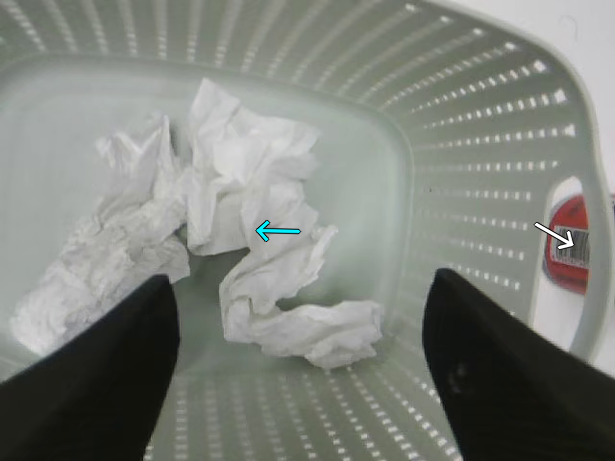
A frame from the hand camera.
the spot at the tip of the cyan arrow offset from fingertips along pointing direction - 7.3 centimetres.
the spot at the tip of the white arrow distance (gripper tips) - 16.7 centimetres.
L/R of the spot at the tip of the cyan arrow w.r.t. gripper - Left.
